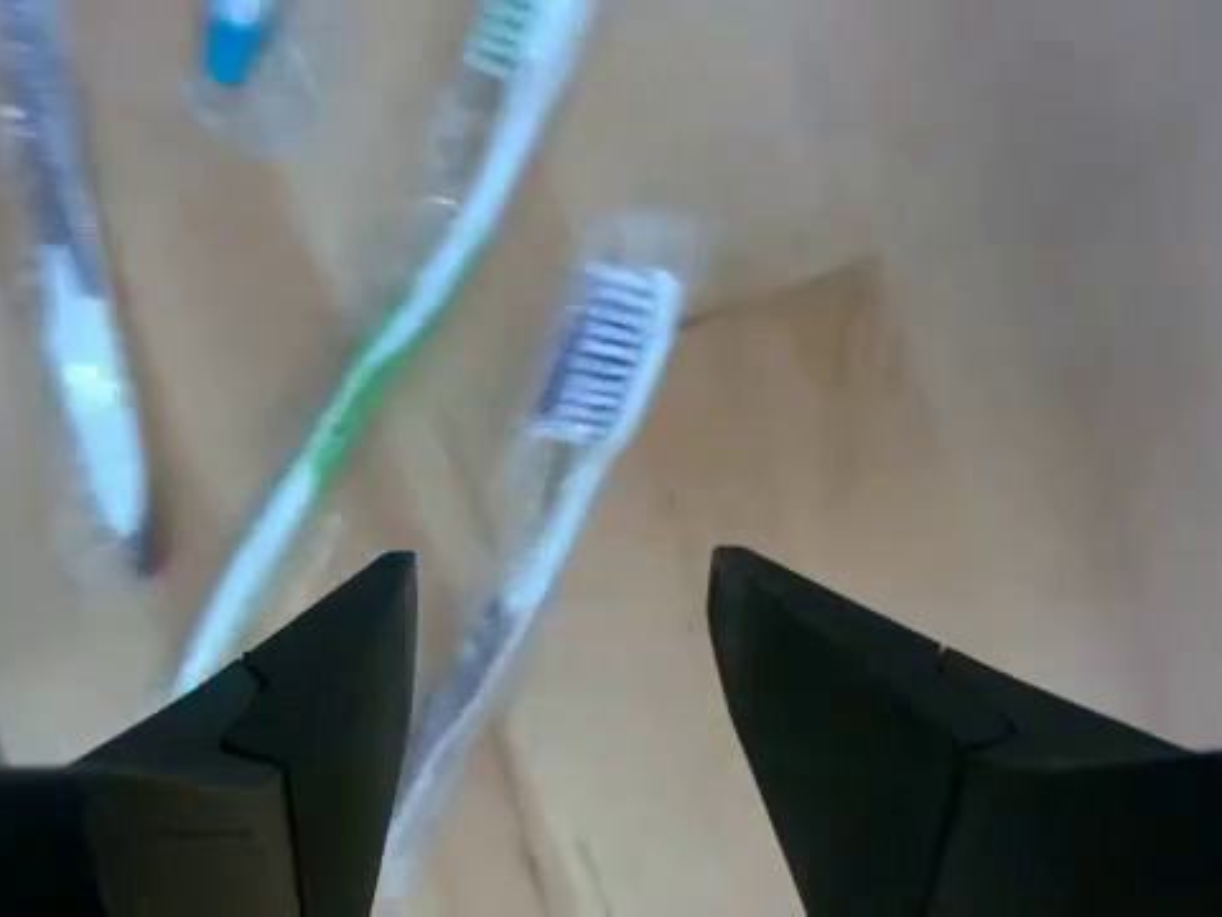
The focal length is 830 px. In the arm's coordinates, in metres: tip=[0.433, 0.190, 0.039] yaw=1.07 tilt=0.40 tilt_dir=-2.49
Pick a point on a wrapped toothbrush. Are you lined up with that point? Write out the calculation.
Wrapped toothbrush: pixel (543, 485)
Going straight down, the gripper lands at: (644, 511)
Error right in the image ~ -0.018 m
Error up in the image ~ 0.004 m
Image right, in the arm's axes = (cos(yaw), sin(yaw)) = (cos(1.07), sin(1.07)) = (0.480, 0.877)
Image up, in the arm's axes = (-sin(yaw), cos(yaw)) = (-0.877, 0.480)
Move = error right * image right + error up * image up = -0.018 * (0.480, 0.877) + 0.004 * (-0.877, 0.480) = (-0.012, -0.014) m
Target = tip + move = (0.433, 0.190) + (-0.012, -0.014) = (0.421, 0.176) m
Distance to move = sqrt((-0.012)**2 + (-0.014)**2) = 0.018 m
Lined up (within 0.02 m)? 0.018 < 0.02, so yes
